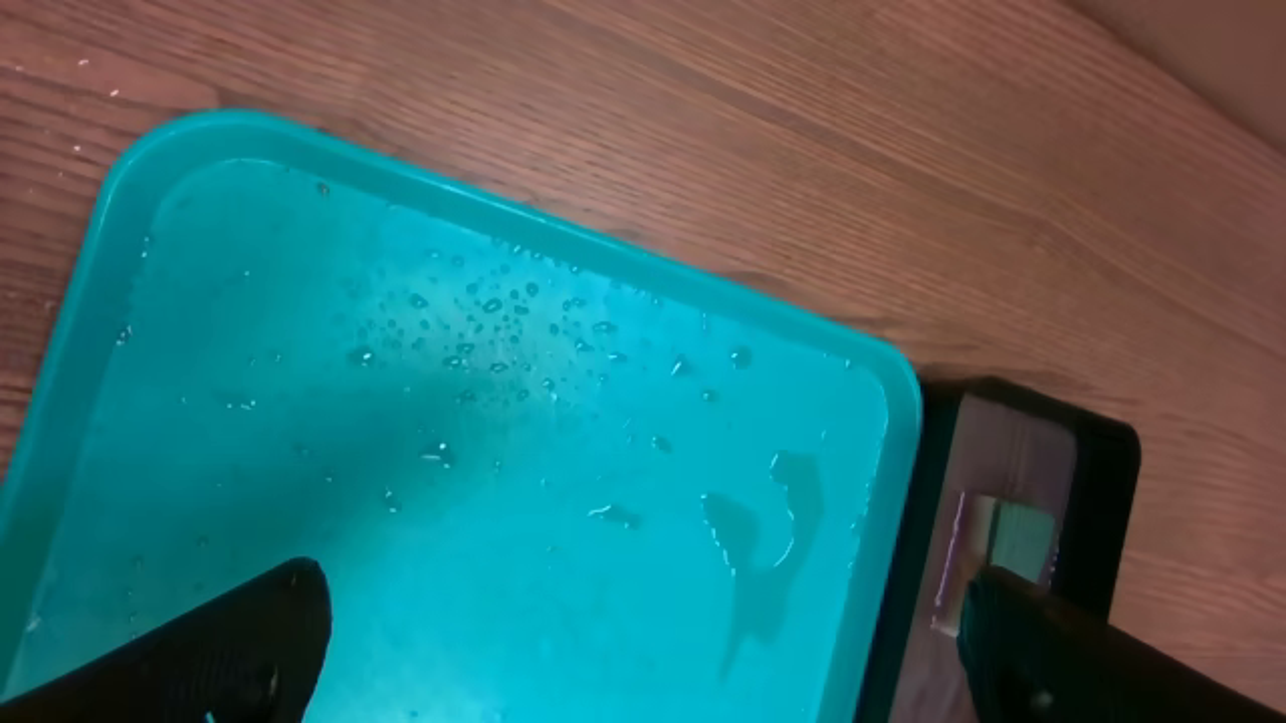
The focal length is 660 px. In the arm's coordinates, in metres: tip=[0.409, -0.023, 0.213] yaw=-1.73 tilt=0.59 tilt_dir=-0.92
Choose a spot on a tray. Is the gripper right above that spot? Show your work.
Tray: pixel (386, 380)
Spot straight below the gripper: (439, 420)
Gap right in the image ≈ -0.021 m
Gap up in the image ≈ 0.018 m
Image right, in the arm's axes = (cos(yaw), sin(yaw)) = (cos(-1.73), sin(-1.73)) = (-0.159, -0.987)
Image up, in the arm's axes = (-sin(yaw), cos(yaw)) = (0.987, -0.159)
Move = gap right × image right + gap up × image up = -0.021 × (-0.159, -0.987) + 0.018 × (0.987, -0.159) = (0.021, 0.018) m
New position = tip + move = (0.409, -0.023) + (0.021, 0.018) = (0.430, -0.005) m
Length of the move = √(0.021² + 0.018²) = 0.028 m
Lined up (within 0.02 m)? 0.028 ≥ 0.02, so no
